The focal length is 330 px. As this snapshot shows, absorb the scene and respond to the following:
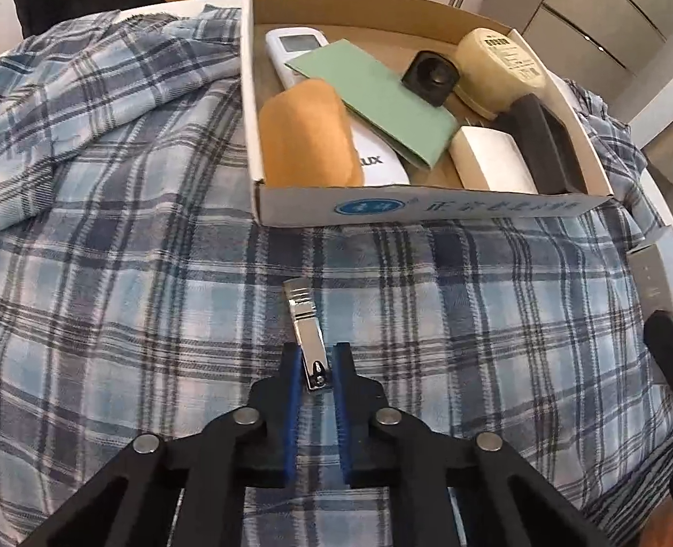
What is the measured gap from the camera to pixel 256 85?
17.0 cm

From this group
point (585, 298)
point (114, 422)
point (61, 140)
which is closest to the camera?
point (114, 422)

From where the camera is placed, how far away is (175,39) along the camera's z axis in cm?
16.1

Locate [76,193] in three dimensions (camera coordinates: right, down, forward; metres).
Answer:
(-0.140, -0.043, 0.132)

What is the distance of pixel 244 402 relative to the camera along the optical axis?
12.1 cm

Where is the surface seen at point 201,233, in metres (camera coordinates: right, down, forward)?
(-0.062, -0.018, 0.141)

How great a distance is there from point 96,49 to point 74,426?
242 millimetres

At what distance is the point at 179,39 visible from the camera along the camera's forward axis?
0.162m

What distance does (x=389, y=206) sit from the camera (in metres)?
0.138

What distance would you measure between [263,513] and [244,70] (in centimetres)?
19.0

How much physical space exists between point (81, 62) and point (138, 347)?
20.7 centimetres

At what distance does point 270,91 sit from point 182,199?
89mm

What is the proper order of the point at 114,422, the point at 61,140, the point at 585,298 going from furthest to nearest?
the point at 585,298, the point at 61,140, the point at 114,422

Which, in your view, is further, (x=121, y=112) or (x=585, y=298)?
(x=585, y=298)

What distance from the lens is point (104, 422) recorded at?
0.100m

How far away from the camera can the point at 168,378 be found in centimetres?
11.7

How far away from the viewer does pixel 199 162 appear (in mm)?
144

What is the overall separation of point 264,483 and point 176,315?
8.6 centimetres

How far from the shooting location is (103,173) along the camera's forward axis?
13.9cm

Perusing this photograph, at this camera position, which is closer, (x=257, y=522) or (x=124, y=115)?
(x=257, y=522)

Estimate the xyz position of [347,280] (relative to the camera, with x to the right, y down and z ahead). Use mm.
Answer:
(5, 3, 146)

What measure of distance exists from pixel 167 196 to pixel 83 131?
3.44 inches

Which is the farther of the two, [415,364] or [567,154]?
[567,154]
